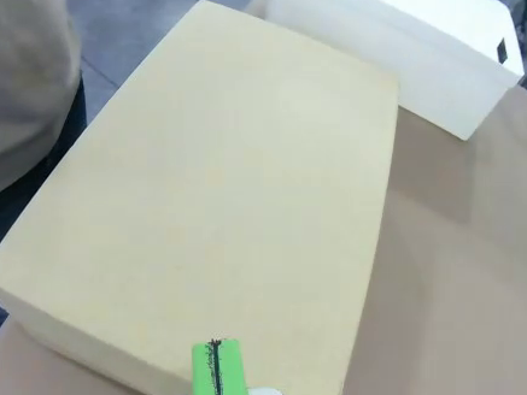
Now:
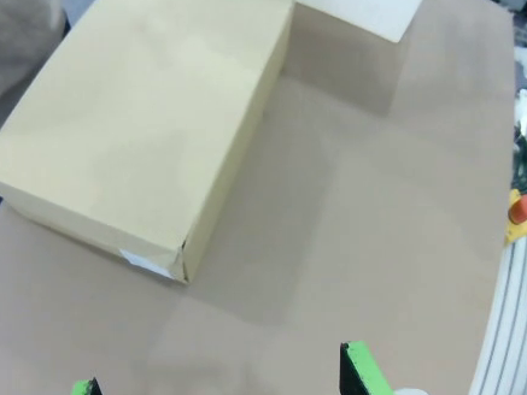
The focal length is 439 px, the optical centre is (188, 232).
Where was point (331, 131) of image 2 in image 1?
[418, 242]
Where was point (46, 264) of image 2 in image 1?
out of view
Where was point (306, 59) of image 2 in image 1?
hidden
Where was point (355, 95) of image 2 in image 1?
[435, 199]
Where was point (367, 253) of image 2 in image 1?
[465, 387]
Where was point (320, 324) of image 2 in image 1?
out of view
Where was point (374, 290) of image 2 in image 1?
out of view
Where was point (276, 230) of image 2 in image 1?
[372, 367]
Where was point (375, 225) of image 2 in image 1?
[471, 353]
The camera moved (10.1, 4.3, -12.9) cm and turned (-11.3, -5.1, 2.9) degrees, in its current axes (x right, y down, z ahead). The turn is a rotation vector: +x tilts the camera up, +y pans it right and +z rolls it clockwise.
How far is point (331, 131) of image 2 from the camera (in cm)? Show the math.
In image 1: (418, 242)
Lens distortion: too large to triangulate
Depth by eye ≈ 52.4 cm
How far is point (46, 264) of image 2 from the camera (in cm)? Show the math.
In image 1: out of view, so can't triangulate
Depth by eye ≈ 47.9 cm
